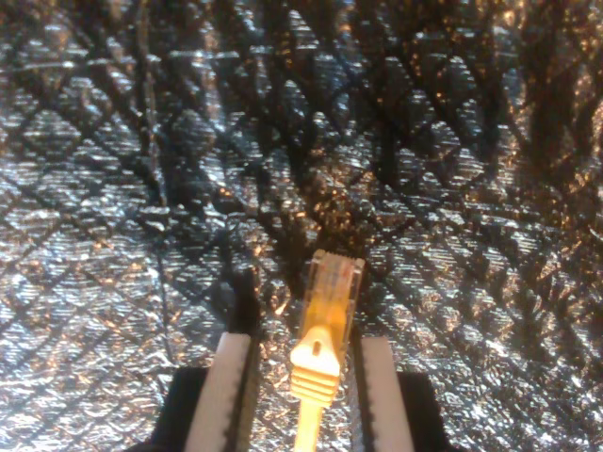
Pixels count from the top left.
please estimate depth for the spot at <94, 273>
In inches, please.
4.9
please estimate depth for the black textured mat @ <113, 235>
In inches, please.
4.8
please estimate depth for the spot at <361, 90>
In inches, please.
4.3
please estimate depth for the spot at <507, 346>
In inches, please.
6.1
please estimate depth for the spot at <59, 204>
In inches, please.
4.5
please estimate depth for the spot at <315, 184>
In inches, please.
4.7
